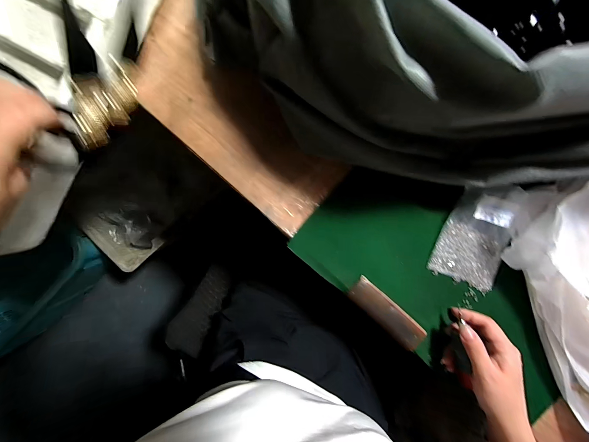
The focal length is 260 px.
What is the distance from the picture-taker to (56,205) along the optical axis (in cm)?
30.9

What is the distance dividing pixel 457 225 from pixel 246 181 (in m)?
0.28

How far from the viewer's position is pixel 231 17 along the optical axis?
0.30 meters

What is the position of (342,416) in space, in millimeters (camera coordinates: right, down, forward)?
(49, 200, 262)

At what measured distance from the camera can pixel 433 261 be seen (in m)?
0.34

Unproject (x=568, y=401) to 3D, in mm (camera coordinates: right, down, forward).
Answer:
(371, 243, 346)

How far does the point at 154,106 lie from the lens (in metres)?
0.33

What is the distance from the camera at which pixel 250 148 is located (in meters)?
0.34

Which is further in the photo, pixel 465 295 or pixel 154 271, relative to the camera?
pixel 154 271

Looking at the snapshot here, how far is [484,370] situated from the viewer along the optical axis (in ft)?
0.93

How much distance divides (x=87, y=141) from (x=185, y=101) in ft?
0.64

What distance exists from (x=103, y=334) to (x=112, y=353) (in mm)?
93

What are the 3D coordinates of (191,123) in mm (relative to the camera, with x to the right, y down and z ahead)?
(-134, -127, 332)

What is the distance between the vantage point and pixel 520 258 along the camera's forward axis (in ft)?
1.10

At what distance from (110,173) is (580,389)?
1144 millimetres

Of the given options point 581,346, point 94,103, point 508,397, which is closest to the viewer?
point 94,103

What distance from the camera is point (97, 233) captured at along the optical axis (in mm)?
795

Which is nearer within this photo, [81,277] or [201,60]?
[201,60]

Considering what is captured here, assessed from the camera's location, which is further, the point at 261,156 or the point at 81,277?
the point at 81,277

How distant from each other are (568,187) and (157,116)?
522 mm

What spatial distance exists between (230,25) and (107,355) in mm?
1341

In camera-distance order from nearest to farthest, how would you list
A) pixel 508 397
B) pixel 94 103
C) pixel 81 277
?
1. pixel 94 103
2. pixel 508 397
3. pixel 81 277

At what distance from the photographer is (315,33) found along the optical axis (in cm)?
21.7
